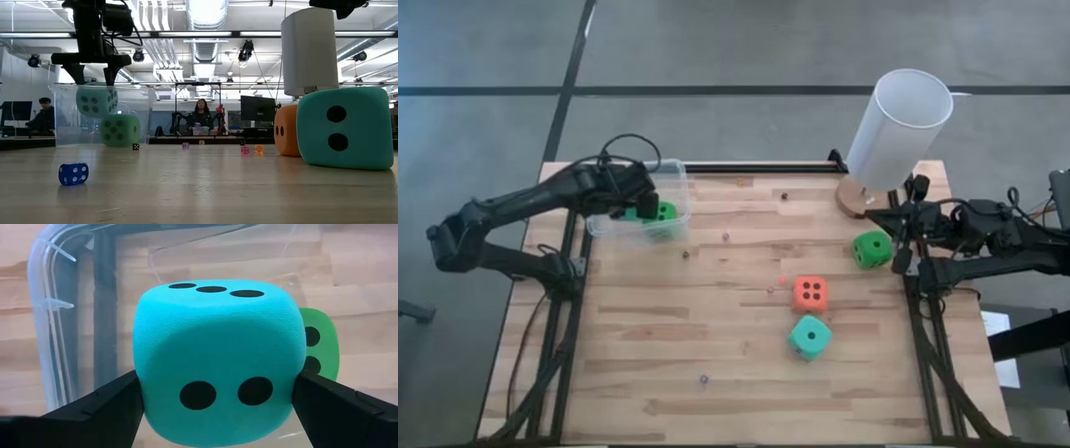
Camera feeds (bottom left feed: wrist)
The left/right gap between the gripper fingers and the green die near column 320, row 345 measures 9.0 centimetres to the right.
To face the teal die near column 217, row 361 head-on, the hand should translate 0.3 centimetres to the left and 1.9 centimetres up.
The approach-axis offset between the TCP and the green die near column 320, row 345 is 5.9 centimetres.
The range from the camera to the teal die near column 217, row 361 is 8.1 centimetres.
